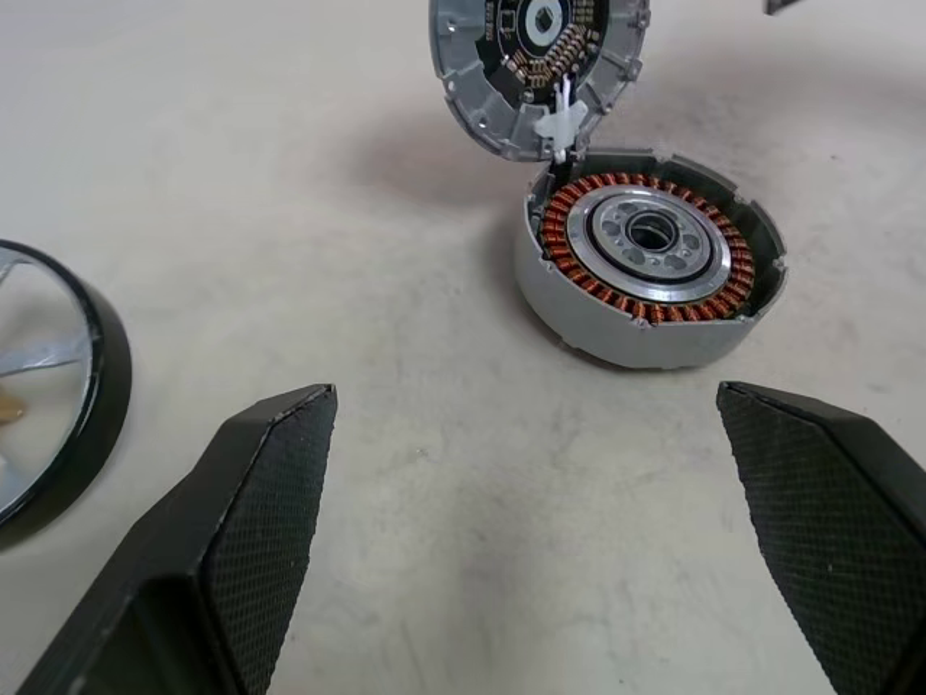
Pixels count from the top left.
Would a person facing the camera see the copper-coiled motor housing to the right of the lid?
no
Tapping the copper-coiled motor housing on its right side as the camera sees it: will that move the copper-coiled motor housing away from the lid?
no
